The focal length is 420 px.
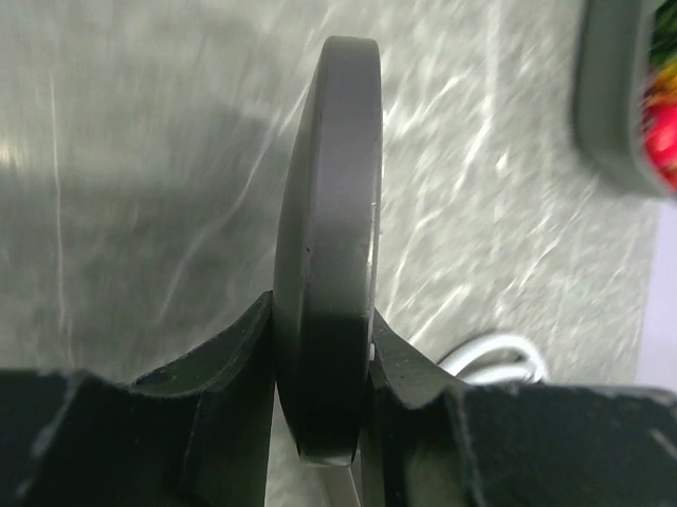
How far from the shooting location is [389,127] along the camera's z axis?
25.2 cm

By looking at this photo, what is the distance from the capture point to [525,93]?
361mm

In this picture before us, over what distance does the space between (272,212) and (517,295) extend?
0.940ft

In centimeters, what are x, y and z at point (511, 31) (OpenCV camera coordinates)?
(14.2, -18.4, 33.4)

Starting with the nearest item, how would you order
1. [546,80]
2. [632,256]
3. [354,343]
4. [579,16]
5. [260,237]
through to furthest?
1. [354,343]
2. [260,237]
3. [546,80]
4. [579,16]
5. [632,256]

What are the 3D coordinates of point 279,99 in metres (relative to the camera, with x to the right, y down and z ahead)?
(-0.028, -0.076, 0.199)

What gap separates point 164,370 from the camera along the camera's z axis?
0.080 m

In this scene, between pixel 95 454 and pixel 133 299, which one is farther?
pixel 133 299

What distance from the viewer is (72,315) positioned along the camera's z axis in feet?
0.497

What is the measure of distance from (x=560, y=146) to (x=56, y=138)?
17.24 inches

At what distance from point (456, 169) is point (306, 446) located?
0.848ft

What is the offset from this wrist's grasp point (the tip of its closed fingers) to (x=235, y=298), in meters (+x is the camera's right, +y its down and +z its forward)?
(-0.042, 0.002, 0.046)

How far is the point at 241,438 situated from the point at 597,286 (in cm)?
60.4

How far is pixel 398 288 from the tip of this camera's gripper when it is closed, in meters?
0.133

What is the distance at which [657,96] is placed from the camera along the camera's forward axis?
51.3 cm

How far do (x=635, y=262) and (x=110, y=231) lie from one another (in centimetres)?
77.8

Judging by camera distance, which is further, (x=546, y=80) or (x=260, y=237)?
(x=546, y=80)

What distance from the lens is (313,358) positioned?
7.9cm

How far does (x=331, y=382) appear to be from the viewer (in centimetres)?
8.1

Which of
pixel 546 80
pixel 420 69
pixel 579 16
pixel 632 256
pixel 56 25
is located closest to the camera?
pixel 56 25

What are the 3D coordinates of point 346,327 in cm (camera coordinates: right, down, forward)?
(0.2, 1.4, 7.9)

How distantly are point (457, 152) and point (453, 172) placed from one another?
0.051 ft

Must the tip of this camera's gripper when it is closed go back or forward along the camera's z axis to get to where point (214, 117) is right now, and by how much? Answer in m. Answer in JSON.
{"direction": "forward", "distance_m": 0.029}

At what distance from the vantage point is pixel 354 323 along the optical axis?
0.260ft

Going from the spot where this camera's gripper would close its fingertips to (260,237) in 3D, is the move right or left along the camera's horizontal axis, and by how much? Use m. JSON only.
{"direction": "left", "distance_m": 0.031}

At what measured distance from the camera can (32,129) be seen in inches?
5.41

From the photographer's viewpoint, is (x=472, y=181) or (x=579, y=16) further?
(x=579, y=16)
